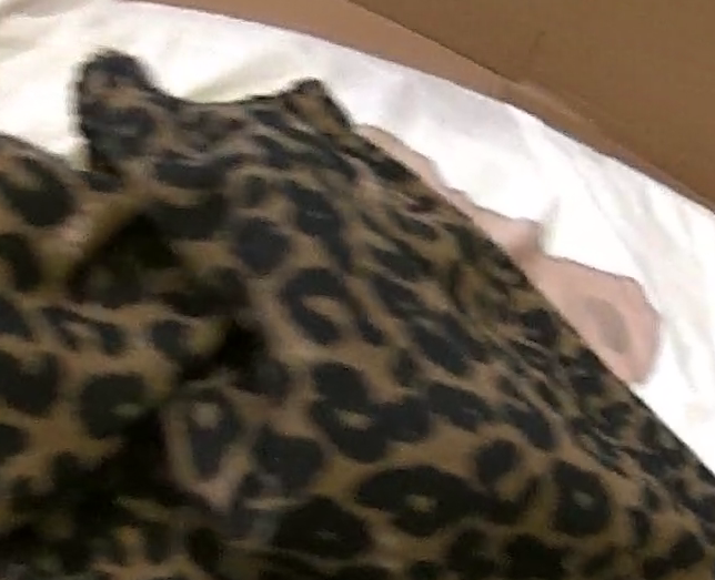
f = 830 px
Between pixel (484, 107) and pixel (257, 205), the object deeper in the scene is pixel (484, 107).
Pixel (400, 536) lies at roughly 0.23 meters from the camera.
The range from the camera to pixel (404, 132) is 0.47 meters.
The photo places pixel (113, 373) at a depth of 0.22 meters.
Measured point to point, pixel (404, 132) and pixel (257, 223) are 0.25 meters apart.
